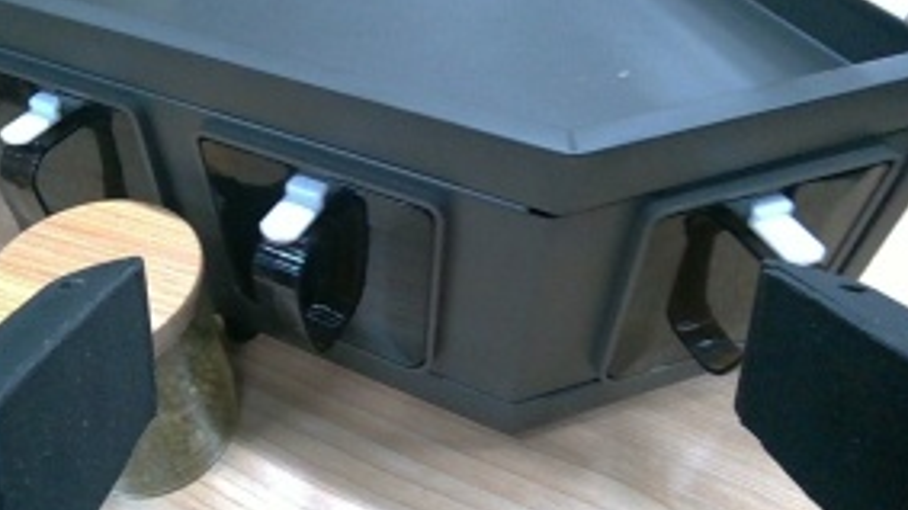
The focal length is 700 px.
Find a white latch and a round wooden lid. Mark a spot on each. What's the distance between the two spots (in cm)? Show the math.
White latch: at (287, 219), depth ≈ 19.0 cm
Round wooden lid: at (97, 232), depth ≈ 21.4 cm
Gap across the image ≈ 6.2 cm
Depth gap = 21.4 − 19.0 = 2.4 cm
Total distance = √(gap across the image² + depth gap²) = √(6.2² + 2.4²) = 6.6 cm
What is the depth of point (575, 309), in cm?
19.8
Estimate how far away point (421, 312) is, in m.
0.210
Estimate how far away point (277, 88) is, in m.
0.183
